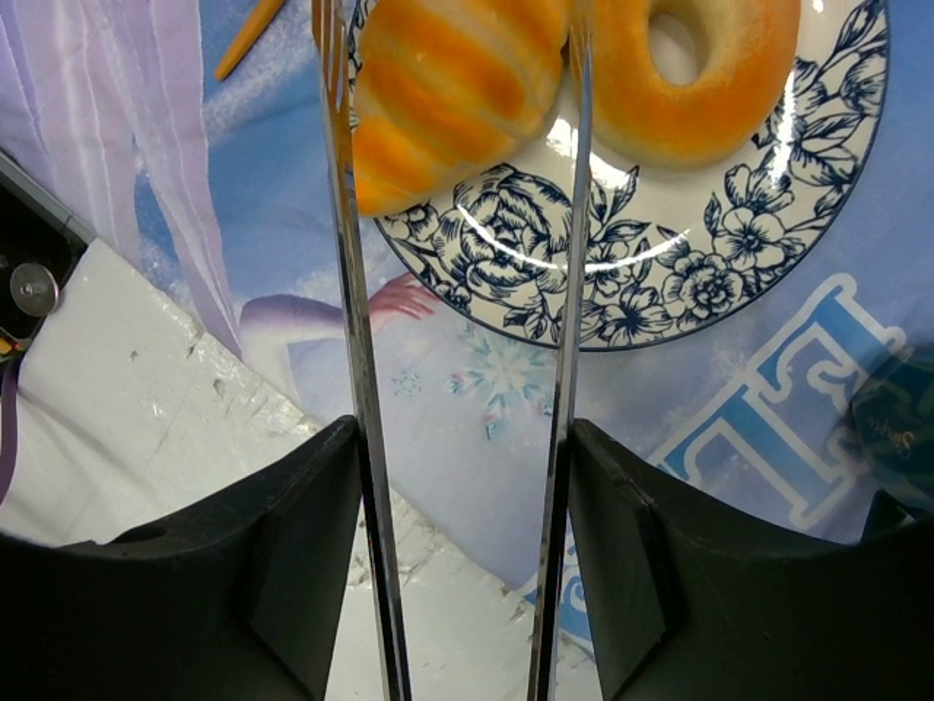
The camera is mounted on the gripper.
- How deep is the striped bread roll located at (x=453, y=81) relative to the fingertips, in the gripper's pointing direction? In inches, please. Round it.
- Approximately 5 in
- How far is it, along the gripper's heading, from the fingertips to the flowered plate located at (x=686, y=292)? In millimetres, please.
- Approximately 100 mm
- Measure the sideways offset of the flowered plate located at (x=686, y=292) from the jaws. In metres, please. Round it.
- Right 0.10 m
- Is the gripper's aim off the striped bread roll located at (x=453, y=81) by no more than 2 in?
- Yes
